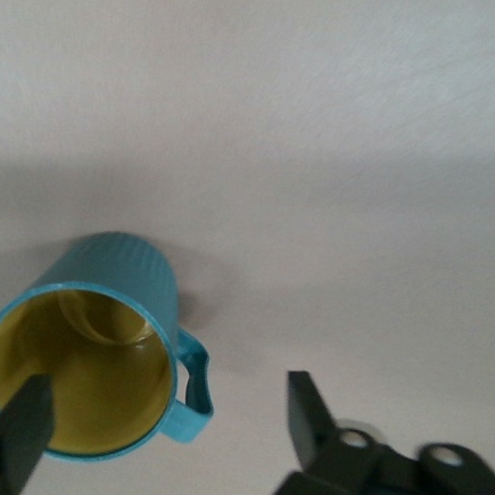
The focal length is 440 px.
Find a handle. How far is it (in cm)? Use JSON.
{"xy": [188, 418], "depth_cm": 21.4}
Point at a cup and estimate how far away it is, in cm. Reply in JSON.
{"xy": [95, 324], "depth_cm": 26.1}
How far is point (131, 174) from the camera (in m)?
0.261
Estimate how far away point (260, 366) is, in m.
0.293
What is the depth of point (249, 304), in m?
0.284
